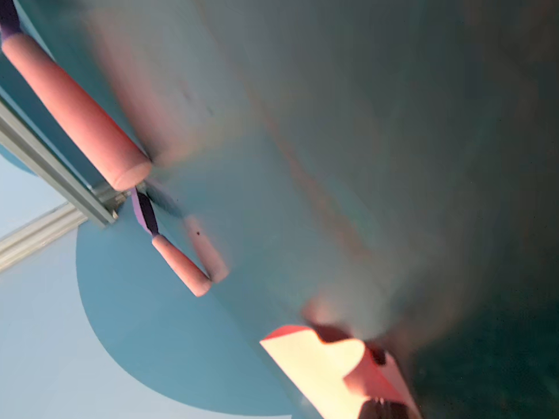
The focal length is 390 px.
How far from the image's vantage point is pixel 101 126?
0.869 feet

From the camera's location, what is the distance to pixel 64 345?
84.9 cm

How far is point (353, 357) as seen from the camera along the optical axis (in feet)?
0.31

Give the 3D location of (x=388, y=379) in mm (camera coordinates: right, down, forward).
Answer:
(25, 36, 86)

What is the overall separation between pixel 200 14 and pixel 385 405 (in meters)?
0.08

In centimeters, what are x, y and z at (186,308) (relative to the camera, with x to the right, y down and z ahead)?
(-17.3, 18.7, 86.6)

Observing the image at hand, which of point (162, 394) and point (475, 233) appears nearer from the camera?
point (475, 233)

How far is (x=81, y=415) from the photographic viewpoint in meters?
0.82

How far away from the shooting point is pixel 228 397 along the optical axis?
2.713ft

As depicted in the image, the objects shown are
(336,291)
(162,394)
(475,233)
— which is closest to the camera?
(475,233)

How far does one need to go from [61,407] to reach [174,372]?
0.18m

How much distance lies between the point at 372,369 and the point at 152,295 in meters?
0.83

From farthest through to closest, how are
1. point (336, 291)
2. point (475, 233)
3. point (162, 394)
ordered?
point (162, 394), point (336, 291), point (475, 233)

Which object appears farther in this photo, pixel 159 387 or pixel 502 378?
pixel 159 387

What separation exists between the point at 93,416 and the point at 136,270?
0.25 metres

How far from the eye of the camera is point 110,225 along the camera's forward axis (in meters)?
0.91

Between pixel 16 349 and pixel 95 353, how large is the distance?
0.407ft

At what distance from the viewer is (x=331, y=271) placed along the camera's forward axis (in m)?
0.08

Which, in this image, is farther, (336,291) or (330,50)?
(336,291)

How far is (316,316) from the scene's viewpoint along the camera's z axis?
0.12 m

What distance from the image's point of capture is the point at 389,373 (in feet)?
0.28

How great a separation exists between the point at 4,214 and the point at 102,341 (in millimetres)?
276

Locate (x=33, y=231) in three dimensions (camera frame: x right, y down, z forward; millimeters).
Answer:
(-445, 37, 878)
